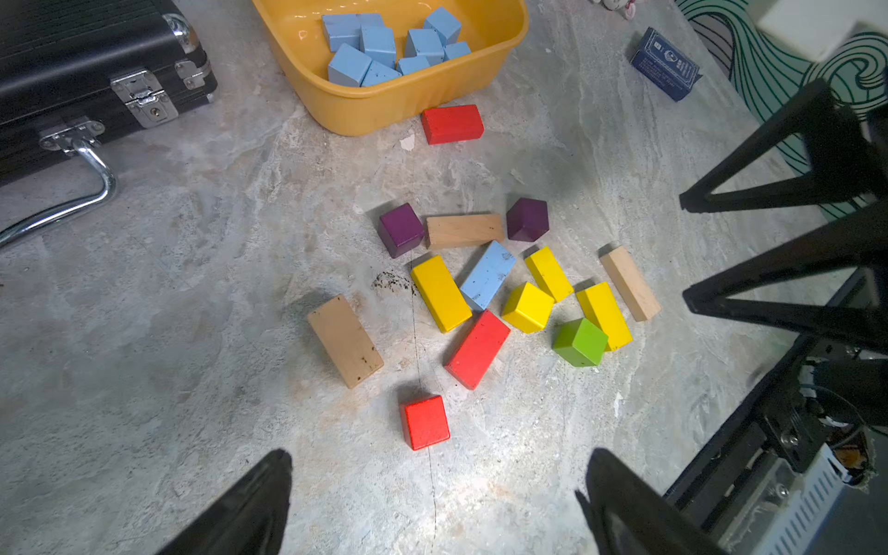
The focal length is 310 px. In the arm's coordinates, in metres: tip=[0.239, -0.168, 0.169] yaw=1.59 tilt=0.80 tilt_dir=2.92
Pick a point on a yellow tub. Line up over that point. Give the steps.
Yellow tub: pixel (417, 103)
Where the gripper would land: (389, 414)
Gap right in the image ≈ 0.014 m
Gap up in the image ≈ 0.264 m
Image right, in the arm's axes = (cos(yaw), sin(yaw)) = (cos(1.59), sin(1.59)) = (-0.019, 1.000)
Image up, in the arm's axes = (-sin(yaw), cos(yaw)) = (-1.000, -0.019)
Move = gap right · image right + gap up · image up = 0.014 · (-0.019, 1.000) + 0.264 · (-1.000, -0.019) = (-0.264, 0.009) m
New position = tip + move = (0.239, -0.168) + (-0.264, 0.009) = (-0.025, -0.159) m
Distance to move = √((-0.264)² + 0.009²) = 0.264 m
Already lined up (within 0.02 m)? 0.264 ≥ 0.02, so no
